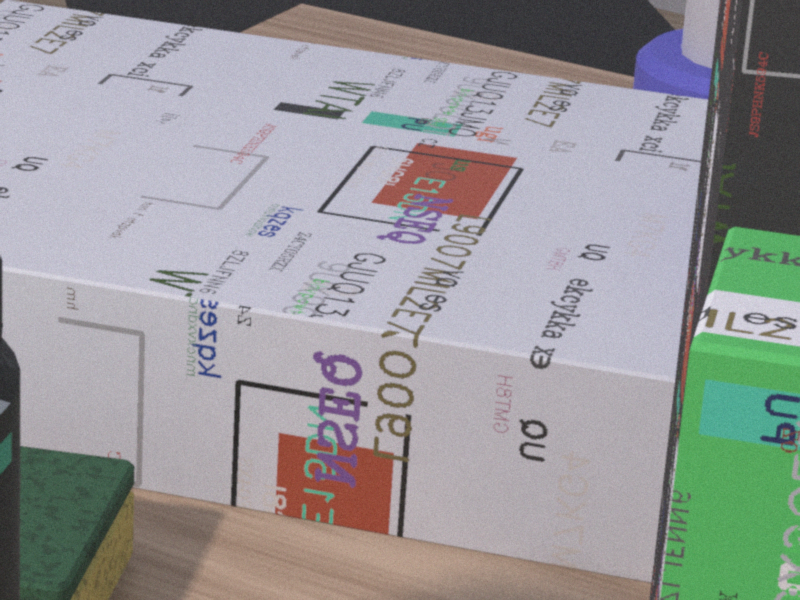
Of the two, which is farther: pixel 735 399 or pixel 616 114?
pixel 616 114

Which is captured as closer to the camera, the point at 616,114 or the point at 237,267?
the point at 237,267

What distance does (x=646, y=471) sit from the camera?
56.4 centimetres

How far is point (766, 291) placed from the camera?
0.931 feet

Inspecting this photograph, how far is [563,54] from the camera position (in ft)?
5.821

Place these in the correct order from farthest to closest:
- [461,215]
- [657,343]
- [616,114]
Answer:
[616,114], [461,215], [657,343]

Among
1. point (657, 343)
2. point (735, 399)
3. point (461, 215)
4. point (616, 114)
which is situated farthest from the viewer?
point (616, 114)

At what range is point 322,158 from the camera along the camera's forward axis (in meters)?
0.665

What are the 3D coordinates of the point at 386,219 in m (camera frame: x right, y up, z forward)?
(-0.003, 0.020, 0.629)

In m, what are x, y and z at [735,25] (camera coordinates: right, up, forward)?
(0.048, 0.039, 0.361)

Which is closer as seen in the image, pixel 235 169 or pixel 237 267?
pixel 237 267

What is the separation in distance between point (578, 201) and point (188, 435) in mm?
125

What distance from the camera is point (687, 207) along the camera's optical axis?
649mm

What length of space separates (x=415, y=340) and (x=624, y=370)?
0.048m

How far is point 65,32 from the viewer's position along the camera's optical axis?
74.9 centimetres

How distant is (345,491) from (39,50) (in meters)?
0.209

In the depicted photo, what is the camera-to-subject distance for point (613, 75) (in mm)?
909

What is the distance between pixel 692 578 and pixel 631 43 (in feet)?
5.078

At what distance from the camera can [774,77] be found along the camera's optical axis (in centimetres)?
35.3

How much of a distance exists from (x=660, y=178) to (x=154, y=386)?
0.158 meters

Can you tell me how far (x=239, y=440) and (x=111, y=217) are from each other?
0.230 feet

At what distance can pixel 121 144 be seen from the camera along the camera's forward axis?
66.6cm

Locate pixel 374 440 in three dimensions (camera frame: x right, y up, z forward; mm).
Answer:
(-6, -32, 579)
